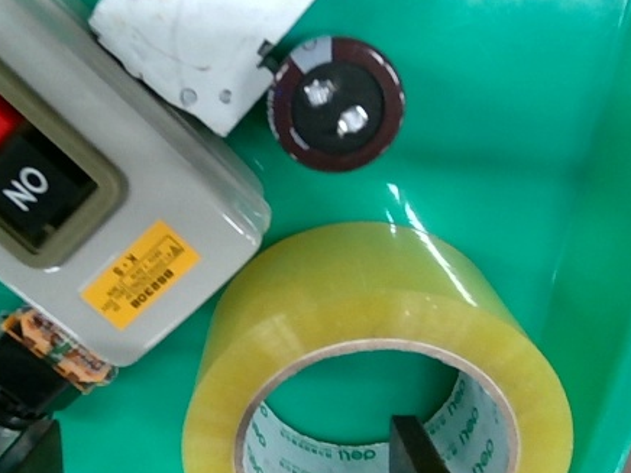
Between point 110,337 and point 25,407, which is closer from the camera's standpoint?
point 110,337

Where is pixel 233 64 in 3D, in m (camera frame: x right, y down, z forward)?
(-0.020, -0.041, 0.131)

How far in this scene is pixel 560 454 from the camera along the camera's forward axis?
0.544ft

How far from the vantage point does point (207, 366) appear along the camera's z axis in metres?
0.154

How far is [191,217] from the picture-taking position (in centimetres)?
13.0

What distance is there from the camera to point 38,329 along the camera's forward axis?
16.3 centimetres

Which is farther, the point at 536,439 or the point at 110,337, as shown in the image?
the point at 536,439

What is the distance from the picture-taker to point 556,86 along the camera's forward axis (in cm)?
17.2

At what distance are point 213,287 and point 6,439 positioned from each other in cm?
9.7

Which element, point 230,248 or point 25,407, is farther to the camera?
point 25,407

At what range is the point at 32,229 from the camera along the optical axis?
125mm

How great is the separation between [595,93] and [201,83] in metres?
0.118

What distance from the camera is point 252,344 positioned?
0.484 ft

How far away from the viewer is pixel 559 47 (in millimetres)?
168

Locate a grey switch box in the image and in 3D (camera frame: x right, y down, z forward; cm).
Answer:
(34, 154), at (-6.3, -1.8, 11.9)

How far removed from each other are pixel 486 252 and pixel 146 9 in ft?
0.428

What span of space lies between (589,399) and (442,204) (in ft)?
0.262

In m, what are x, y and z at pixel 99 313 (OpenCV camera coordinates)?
(-0.054, 0.019, 0.136)
